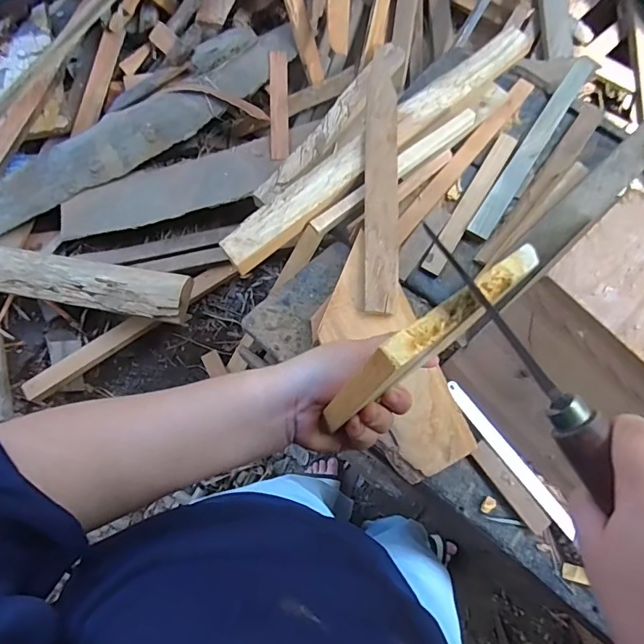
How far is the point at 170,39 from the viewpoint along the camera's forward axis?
137.1 cm

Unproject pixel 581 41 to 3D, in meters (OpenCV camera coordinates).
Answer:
(0.734, -0.791, 1.348)

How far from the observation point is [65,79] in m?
1.40

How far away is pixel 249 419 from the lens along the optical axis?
1.085ft

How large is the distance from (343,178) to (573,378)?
43.2 centimetres

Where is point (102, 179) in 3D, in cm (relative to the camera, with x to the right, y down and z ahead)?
(-59.3, -38.5, 129.0)

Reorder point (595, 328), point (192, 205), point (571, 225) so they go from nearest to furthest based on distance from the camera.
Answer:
point (595, 328)
point (571, 225)
point (192, 205)

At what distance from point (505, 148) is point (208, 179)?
2.621ft

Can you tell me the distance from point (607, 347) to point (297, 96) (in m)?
1.12

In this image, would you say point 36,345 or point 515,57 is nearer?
point 515,57

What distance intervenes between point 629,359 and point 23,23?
1.71 meters

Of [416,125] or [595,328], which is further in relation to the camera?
[416,125]

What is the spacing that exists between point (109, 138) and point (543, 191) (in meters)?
1.11

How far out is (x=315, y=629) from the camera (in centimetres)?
21.9

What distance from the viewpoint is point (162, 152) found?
1.30 metres

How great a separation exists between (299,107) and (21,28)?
0.82m

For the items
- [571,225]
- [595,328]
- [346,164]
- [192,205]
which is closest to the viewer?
[595,328]

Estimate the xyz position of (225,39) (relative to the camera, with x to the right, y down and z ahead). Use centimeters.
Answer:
(-27.0, -78.7, 133.0)

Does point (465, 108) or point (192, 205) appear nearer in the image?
point (465, 108)

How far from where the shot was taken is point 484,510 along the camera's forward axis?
25.41 inches

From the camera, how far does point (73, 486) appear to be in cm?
30.5

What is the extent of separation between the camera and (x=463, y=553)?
3.965ft

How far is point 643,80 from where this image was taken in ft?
4.55
